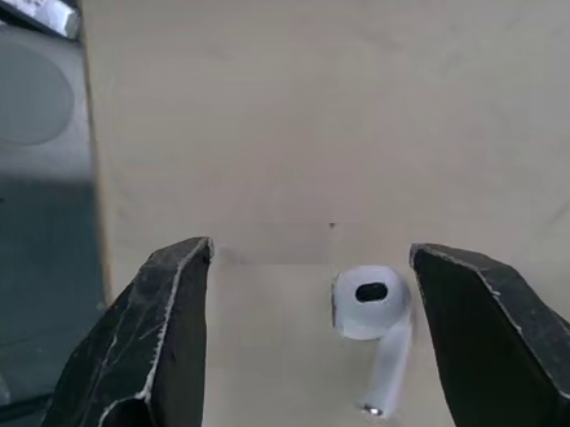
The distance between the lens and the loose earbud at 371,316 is 4.3 in.
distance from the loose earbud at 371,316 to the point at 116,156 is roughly 2.8 in
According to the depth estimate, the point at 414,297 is 4.6 in from the camera.
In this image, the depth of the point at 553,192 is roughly 4.5 in.
